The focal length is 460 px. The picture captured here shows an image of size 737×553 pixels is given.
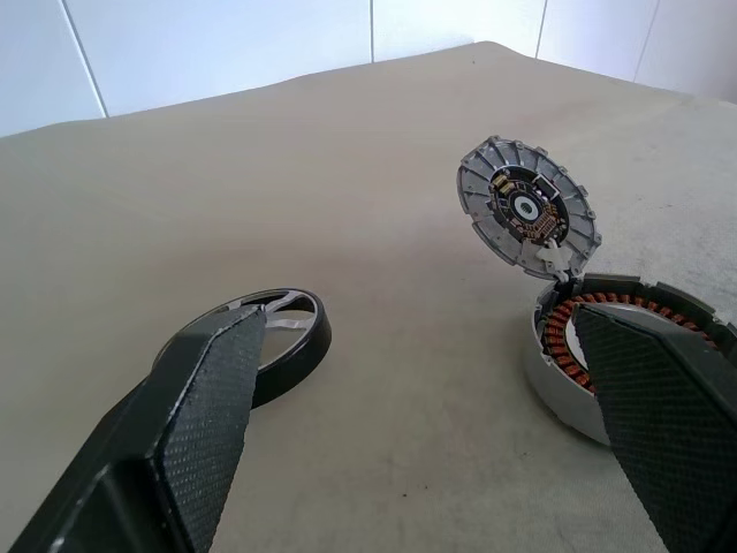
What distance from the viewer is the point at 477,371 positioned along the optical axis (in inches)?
8.77

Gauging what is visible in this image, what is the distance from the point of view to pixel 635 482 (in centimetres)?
8.0

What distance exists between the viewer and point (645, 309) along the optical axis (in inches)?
8.86

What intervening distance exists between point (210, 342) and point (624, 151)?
1.488 ft

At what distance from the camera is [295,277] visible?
28.0 centimetres

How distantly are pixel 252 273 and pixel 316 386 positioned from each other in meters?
0.100

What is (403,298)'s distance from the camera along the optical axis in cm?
26.6

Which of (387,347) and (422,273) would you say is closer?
(387,347)

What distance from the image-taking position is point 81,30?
47.4 centimetres

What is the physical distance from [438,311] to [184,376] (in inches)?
7.89

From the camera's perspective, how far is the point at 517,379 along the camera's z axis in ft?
0.717

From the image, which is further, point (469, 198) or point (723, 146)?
point (723, 146)

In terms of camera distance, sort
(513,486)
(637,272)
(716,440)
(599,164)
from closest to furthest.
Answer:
(716,440) → (513,486) → (637,272) → (599,164)

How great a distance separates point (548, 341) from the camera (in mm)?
211

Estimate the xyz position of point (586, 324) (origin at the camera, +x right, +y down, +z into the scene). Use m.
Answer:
(0.048, 0.010, 0.098)

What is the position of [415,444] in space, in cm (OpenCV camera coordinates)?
(2.0, 7.0, 19.1)

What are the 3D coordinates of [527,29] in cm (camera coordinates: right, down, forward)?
(27.8, -43.4, 78.0)

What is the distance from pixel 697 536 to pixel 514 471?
0.121m

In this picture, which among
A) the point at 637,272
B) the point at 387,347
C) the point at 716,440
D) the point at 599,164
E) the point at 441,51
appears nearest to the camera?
the point at 716,440

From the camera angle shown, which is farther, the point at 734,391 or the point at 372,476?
the point at 372,476

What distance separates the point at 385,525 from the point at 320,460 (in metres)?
0.037

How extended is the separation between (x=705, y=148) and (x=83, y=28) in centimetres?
64.0

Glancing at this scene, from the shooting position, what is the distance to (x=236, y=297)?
26.7 cm
